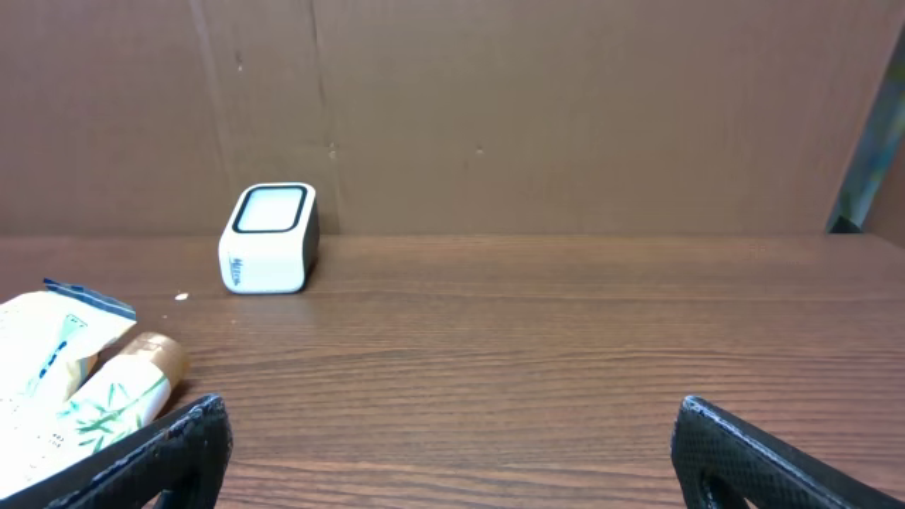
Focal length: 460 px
Tell me which way, left or right, the TCP should go for the white barcode scanner. Answer in a sentence. With respect to the fingers, the white barcode scanner is located on the left.
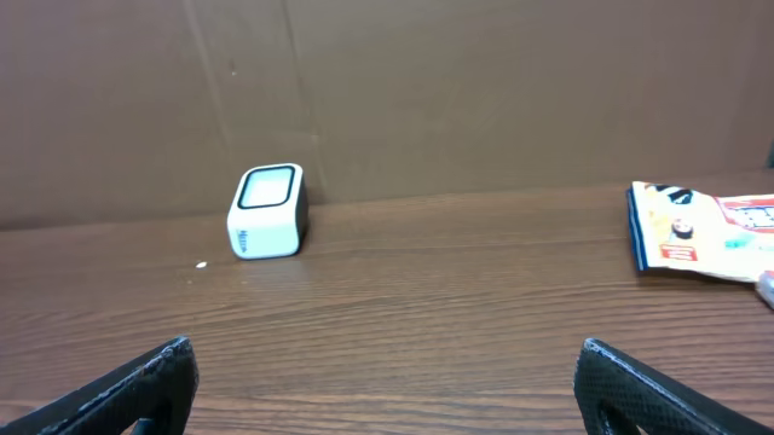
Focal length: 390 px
Tell me which way, left or right, the TCP should go for the packet. Answer in a sentence. With respect to the fingers, the packet is located on the right.
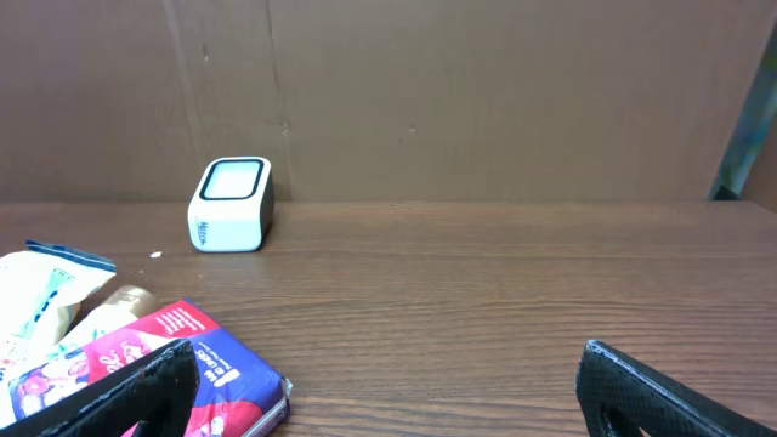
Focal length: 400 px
Tell me which way, left or right, the TCP should go for the packet at pixel column 52, row 274. Answer in a sentence. With respect to the fingers, the packet at pixel column 52, row 274 is located on the left.
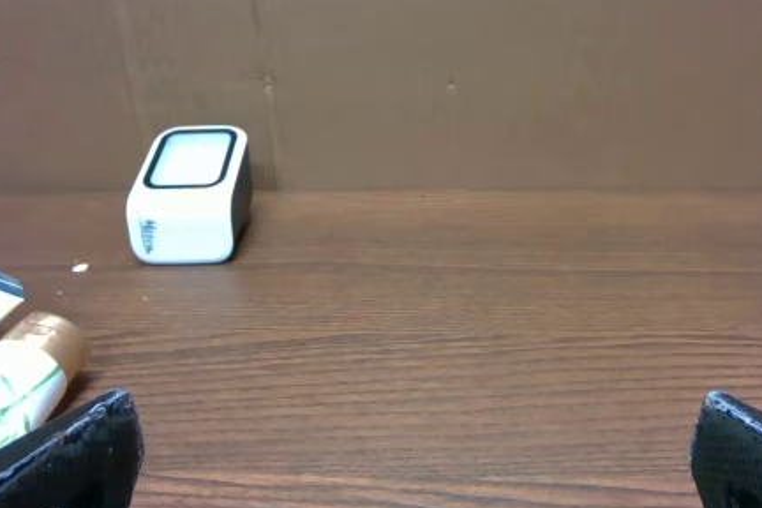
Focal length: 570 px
Tell me which way, left or right, the TCP should go for the small white bottle. Answer in a sentence. With respect to the fingers, the small white bottle is located on the left.
